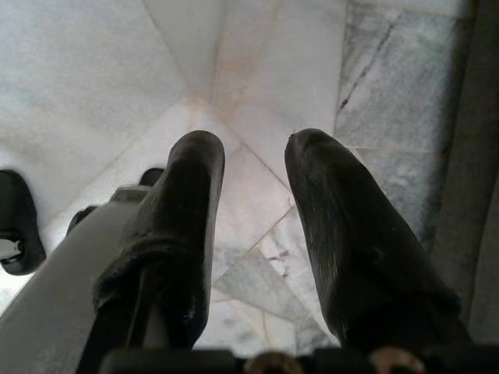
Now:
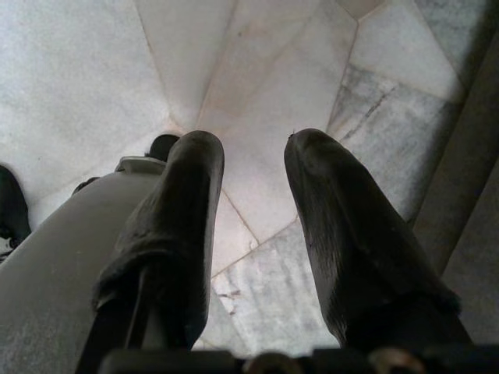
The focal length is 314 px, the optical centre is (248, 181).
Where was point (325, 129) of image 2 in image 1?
[339, 72]
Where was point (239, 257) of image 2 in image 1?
[281, 216]
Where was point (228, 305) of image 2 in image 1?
[279, 267]
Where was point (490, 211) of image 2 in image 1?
out of view
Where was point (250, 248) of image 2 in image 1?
[290, 204]
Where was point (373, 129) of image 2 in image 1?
[388, 62]
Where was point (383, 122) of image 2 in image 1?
[396, 53]
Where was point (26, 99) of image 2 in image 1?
[50, 97]
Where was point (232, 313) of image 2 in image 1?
[285, 275]
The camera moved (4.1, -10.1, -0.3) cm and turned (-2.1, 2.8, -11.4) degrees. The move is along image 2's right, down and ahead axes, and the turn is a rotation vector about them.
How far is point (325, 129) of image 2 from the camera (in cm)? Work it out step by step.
Match in image 1: (339, 72)
Lens distortion: small
Corrected for the turn = (339, 72) rotated by (2.1, -2.8, 11.4) degrees = (344, 79)
Parallax in y = 79 − 129 = -50 px
Pixels from centre = 79 − 181 = -102 px
Depth = (focal length × move down − pixels from centre × move ahead) ÷ parallax = (314 × (-10.1) − (-102) × (-0.3)) ÷ (-50) = (-3171.4 − 30.6) ÷ (-50) = -3202 ÷ (-50) = 64.0 cm
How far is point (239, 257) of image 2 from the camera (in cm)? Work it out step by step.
Match in image 1: (281, 216)
Lens distortion: small
Corrected for the turn = (281, 216) rotated by (2.1, -2.8, 11.4) degrees = (259, 209)
Parallax in y = 209 − 257 = -48 px
Pixels from centre = 209 − 181 = 28 px
Depth = (focal length × move down − pixels from centre × move ahead) ÷ parallax = (314 × (-10.1) − 28 × (-0.3)) ÷ (-48) = (-3171.4 − (-8.4)) ÷ (-48) = -3163 ÷ (-48) = 65.9 cm
